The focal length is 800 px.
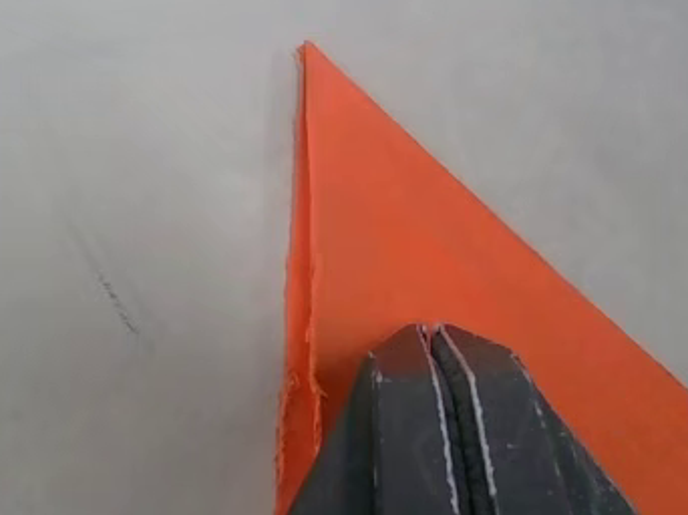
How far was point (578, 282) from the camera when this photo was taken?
0.12 m

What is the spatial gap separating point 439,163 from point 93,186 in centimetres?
5.1

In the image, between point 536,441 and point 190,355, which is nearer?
point 536,441

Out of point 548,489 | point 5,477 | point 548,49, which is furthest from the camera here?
point 548,49

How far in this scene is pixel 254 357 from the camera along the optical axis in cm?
9.9

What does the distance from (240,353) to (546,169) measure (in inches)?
2.35

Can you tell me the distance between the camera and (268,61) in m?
0.13

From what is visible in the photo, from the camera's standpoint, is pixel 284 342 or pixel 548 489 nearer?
pixel 548 489

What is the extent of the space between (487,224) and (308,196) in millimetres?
27

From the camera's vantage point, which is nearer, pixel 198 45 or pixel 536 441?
pixel 536 441

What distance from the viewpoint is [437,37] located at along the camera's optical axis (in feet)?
0.46

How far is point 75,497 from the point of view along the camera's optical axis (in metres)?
0.09

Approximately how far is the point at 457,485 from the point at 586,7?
117mm

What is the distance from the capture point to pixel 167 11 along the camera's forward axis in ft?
0.44

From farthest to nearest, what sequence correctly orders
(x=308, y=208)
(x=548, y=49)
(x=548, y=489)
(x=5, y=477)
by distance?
(x=548, y=49)
(x=308, y=208)
(x=5, y=477)
(x=548, y=489)

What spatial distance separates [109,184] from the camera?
0.11 m

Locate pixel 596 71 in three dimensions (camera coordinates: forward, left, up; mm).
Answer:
(143, -46, 34)

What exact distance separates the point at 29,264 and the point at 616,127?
0.10m

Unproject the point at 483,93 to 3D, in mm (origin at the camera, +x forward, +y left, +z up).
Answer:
(135, -24, 28)

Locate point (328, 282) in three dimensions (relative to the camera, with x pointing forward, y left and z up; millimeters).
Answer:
(105, 2, -3)

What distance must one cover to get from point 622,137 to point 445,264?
0.05m

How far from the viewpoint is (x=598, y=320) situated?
0.11m

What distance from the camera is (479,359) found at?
8.4 cm
